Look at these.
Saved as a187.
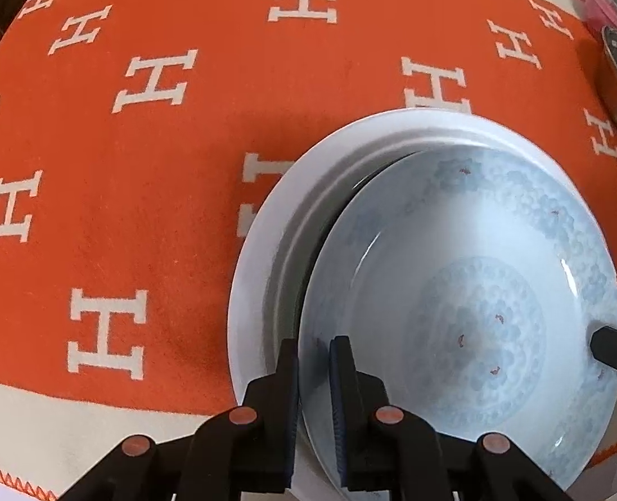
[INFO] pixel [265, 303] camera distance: 5.5 inches.
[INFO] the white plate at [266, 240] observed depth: 5.7 inches.
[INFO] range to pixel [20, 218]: 6.0 inches.
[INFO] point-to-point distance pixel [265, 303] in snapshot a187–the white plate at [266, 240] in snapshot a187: 1.0 inches.
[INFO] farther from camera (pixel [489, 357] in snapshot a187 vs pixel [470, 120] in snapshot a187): Pixel [470, 120] in snapshot a187.
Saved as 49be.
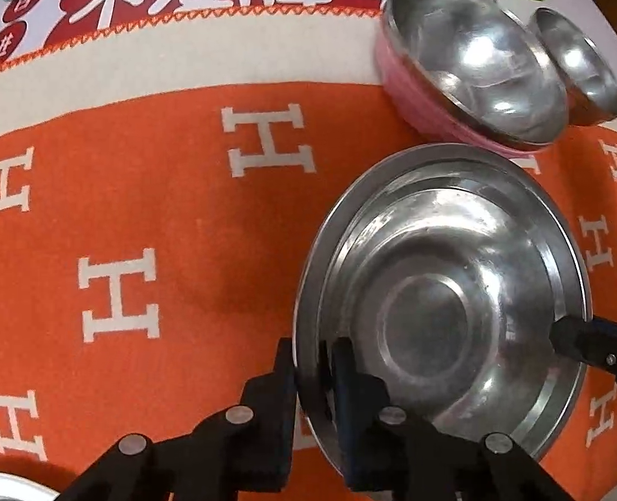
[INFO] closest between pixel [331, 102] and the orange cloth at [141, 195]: The orange cloth at [141, 195].
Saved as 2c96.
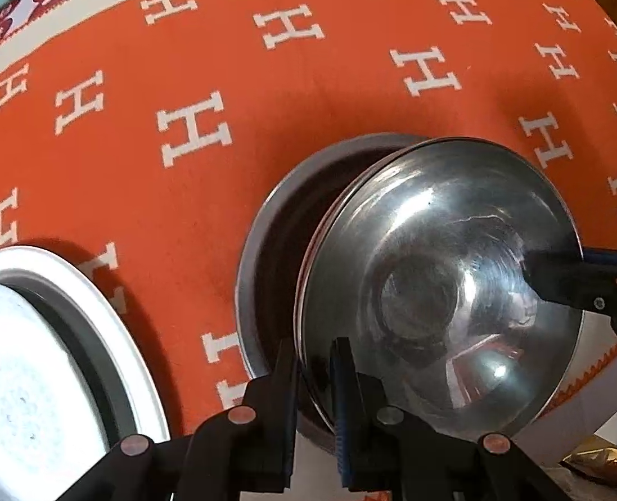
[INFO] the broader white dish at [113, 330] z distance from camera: 6.3 inches.
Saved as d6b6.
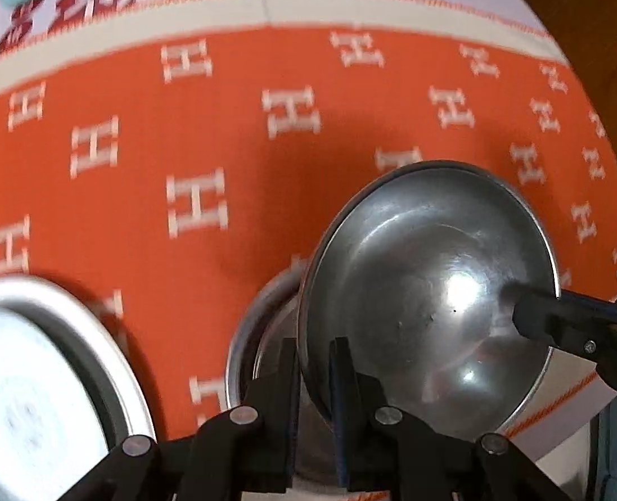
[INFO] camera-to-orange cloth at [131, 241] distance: 9.2 inches.
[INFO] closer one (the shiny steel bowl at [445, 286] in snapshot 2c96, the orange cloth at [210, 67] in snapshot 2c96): The shiny steel bowl.
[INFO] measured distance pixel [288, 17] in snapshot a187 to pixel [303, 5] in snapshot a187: 0.7 inches.
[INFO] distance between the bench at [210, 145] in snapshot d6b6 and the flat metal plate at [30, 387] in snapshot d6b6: 9.4 inches.
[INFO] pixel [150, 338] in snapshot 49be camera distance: 6.2 inches.
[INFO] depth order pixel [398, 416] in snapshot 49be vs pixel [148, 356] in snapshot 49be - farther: Pixel [148, 356] in snapshot 49be.
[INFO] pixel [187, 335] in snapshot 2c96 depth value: 7.1 inches.
